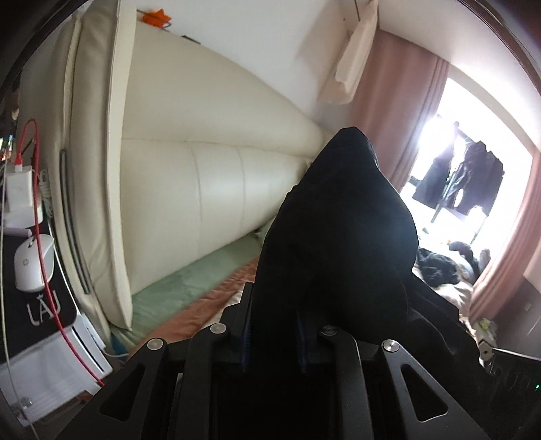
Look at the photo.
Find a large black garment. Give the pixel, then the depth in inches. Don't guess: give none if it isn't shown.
column 338, row 237, 3.6 inches
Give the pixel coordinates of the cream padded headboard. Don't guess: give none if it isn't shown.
column 203, row 169
